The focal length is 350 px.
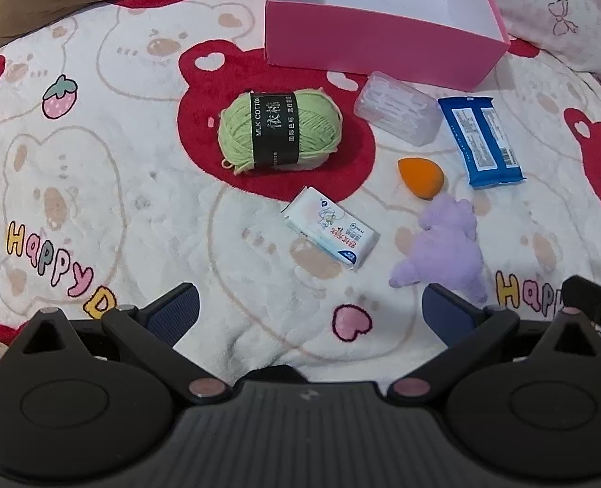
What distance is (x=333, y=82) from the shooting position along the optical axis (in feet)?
1.275

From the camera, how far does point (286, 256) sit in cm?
33.1

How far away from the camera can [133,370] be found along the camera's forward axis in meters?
0.065

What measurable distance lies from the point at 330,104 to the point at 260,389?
299 mm

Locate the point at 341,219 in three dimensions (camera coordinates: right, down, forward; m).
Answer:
(0.039, -0.024, 0.331)

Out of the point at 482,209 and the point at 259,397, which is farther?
the point at 482,209

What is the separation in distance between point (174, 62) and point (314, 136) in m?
0.232

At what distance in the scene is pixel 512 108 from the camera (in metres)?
0.401

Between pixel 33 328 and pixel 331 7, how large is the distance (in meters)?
0.340

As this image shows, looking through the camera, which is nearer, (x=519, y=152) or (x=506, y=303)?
(x=506, y=303)

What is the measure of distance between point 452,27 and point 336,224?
24.4cm

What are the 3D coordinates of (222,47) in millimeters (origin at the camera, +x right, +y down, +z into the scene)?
(-103, -250, 389)

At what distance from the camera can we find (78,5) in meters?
0.373

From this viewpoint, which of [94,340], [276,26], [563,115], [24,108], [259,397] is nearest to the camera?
[259,397]

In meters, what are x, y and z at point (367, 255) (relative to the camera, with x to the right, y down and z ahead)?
(0.066, 0.012, 0.339)

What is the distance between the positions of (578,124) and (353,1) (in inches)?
16.30

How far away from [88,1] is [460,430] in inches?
25.11

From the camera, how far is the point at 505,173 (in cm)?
35.6

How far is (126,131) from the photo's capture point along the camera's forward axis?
35.2cm

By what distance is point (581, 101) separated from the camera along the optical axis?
0.418 meters

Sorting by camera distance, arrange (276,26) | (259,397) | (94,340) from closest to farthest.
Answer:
(259,397) → (94,340) → (276,26)

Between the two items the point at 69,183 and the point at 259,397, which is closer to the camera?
the point at 259,397

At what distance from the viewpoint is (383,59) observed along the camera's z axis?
35.5 cm
